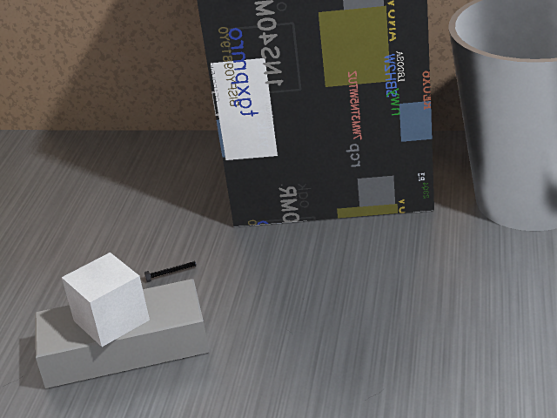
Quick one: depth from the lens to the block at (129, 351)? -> 45.0 centimetres.
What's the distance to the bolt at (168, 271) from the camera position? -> 50.8 centimetres.
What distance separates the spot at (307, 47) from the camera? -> 48.0 centimetres.
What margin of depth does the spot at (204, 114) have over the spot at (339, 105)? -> 12.2 centimetres.
